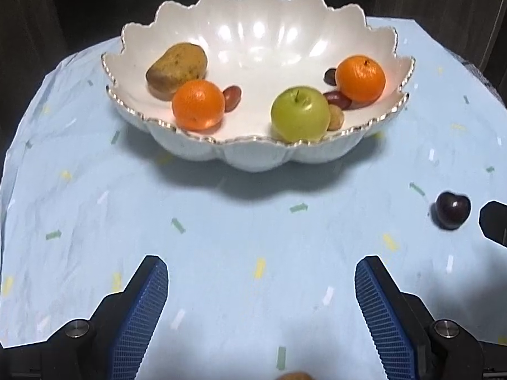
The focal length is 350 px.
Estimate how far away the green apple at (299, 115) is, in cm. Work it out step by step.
Physical size ~ 4.7 cm
Edges: (273, 103), (327, 129)
Size in the image = sqrt((327 - 273)**2 + (129 - 103)**2) = 60 px
Depth = focal length * physical size / size in the image = 350 * 4.7 / 60 = 27.4 cm
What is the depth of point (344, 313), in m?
0.199
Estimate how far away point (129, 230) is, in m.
0.238
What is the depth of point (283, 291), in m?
0.210
